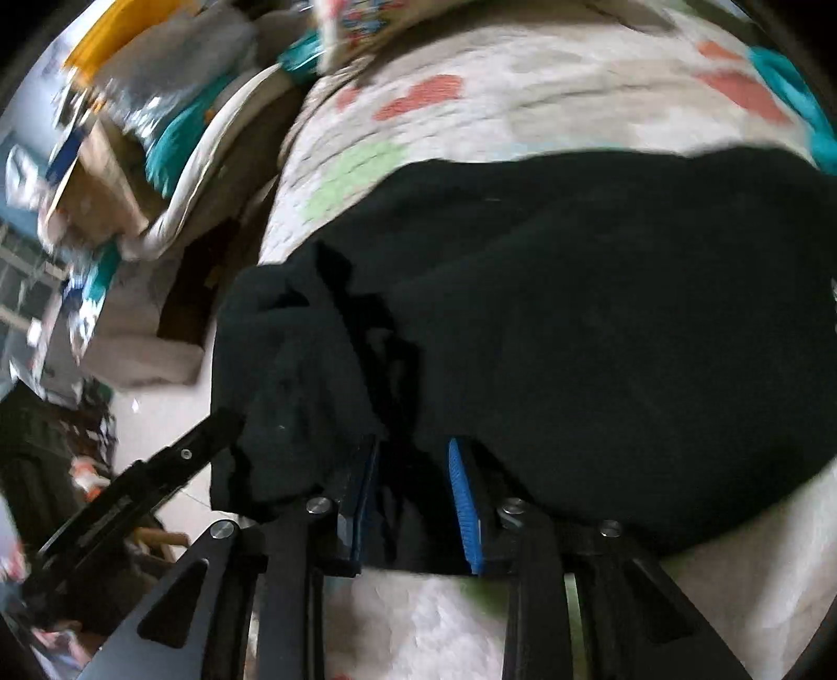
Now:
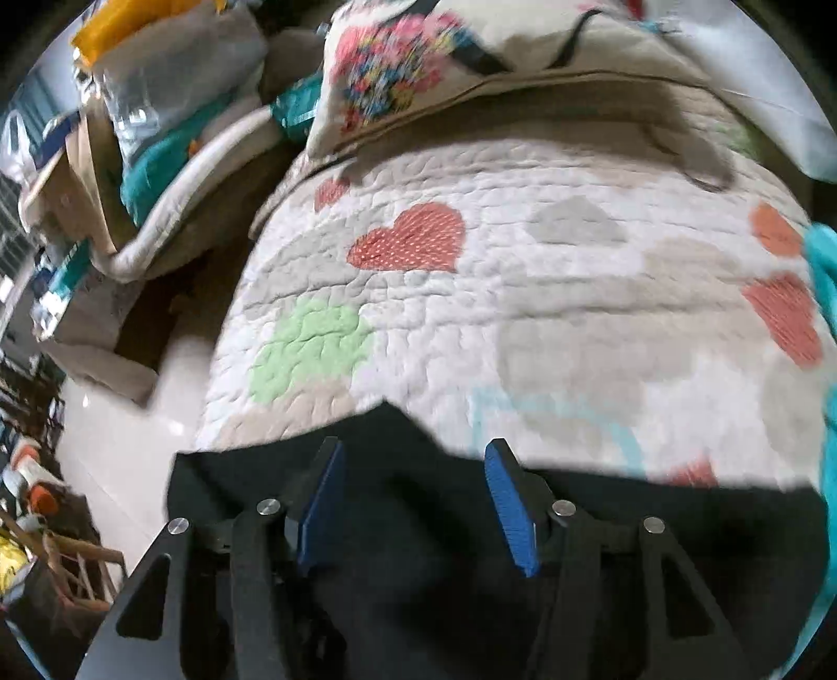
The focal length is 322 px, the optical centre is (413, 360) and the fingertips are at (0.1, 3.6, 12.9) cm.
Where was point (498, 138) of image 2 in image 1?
[473, 30]
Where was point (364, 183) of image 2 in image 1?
[374, 82]
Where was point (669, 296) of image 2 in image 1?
[631, 80]
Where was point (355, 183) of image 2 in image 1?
[367, 85]
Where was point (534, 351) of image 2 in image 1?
[536, 121]
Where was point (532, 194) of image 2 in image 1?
[509, 54]
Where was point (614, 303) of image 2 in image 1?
[587, 89]
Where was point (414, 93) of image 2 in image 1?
[403, 9]
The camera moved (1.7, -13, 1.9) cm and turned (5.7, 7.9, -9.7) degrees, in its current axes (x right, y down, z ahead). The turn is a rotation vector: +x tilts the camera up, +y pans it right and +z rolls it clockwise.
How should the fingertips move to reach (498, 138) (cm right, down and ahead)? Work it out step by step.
In image 1: (473, 30)
Lens distortion: too large to triangulate
Depth by eye: about 23.3 cm
Right of the camera: about 7.6 cm
Down from the camera: about -20.0 cm
From the fingertips = (right, down, depth) - fingertips = (7.6, -20.0, 23.3) - (0.1, 3.6, 12.9) = (7.5, -23.6, 10.4) cm
Between the fingers? no
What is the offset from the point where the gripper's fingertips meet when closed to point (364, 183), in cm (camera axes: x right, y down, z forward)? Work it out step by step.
In image 1: (374, 82)
Lens distortion: too large to triangulate
Depth by eye: about 27.3 cm
Right of the camera: about -4.8 cm
Down from the camera: about -17.0 cm
From the fingertips = (right, down, depth) - fingertips = (-4.8, -17.0, 27.3) - (0.1, 3.6, 12.9) = (-4.9, -20.6, 14.4) cm
Between the fingers? no
